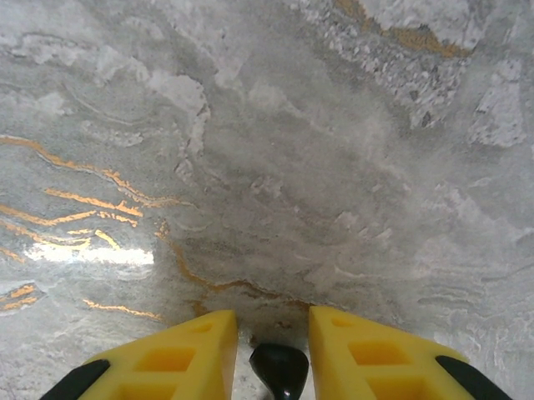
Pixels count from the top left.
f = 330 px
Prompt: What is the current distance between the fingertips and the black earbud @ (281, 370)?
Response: 1.2 centimeters

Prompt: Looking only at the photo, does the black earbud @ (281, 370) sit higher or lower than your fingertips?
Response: lower

